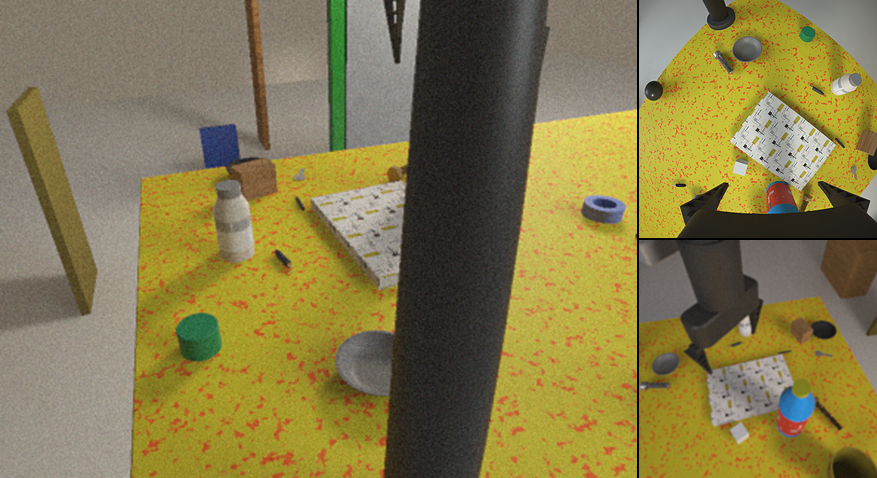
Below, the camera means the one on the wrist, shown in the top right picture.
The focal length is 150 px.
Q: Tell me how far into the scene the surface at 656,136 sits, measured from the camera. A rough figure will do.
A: About 388 millimetres.
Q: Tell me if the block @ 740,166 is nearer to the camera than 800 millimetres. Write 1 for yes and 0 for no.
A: 1
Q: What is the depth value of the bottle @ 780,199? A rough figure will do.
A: About 271 millimetres.
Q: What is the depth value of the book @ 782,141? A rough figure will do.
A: About 355 millimetres.
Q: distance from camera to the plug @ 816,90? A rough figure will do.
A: About 360 millimetres.
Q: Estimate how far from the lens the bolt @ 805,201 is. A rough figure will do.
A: About 348 millimetres.
